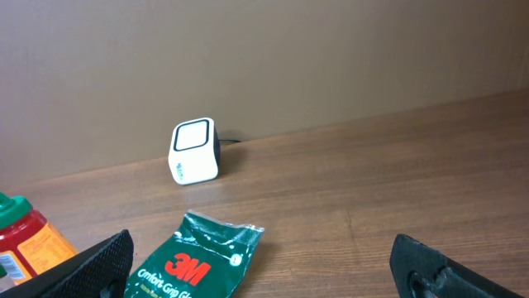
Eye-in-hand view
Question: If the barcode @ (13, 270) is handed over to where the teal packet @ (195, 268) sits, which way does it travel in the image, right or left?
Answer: Right.

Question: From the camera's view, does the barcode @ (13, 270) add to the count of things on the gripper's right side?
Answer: No.

